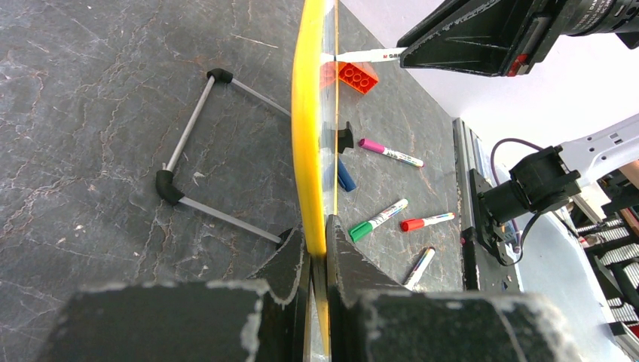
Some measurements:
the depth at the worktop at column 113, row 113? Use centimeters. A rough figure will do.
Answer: 23 centimeters
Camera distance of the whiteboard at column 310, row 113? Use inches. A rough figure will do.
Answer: 3 inches
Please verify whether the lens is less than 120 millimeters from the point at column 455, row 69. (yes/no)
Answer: no
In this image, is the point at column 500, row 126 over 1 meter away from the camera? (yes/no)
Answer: no
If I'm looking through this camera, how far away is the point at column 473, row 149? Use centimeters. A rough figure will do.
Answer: 75 centimeters
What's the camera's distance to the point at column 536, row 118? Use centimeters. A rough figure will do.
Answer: 77 centimeters
